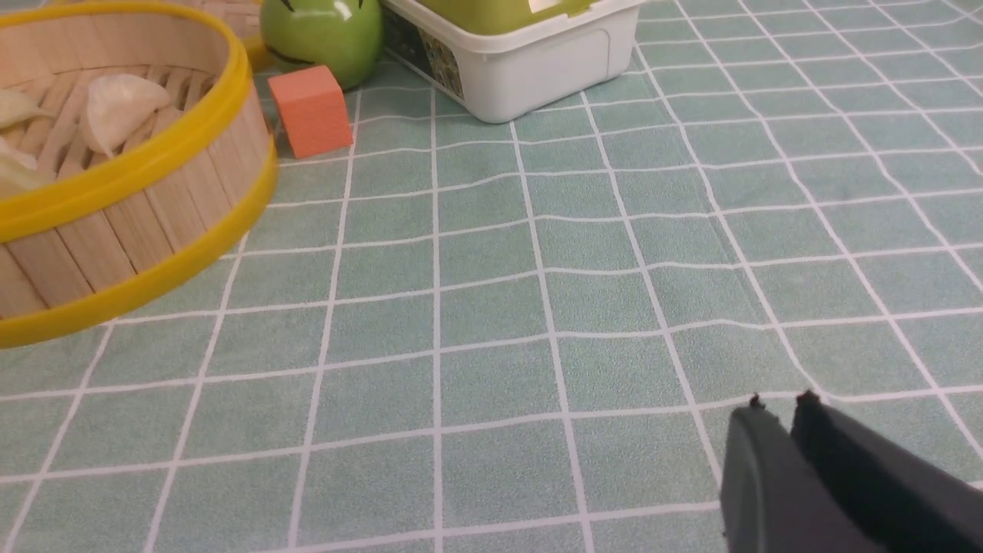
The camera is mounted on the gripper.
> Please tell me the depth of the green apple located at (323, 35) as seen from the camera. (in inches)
15.9 inches or so.
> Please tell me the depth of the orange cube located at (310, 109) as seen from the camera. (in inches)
15.0 inches or so.
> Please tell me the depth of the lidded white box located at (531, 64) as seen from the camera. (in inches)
15.3 inches or so.
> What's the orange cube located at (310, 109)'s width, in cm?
About 3.6 centimetres.
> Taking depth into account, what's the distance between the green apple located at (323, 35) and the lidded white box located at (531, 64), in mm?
It's about 122 millimetres.
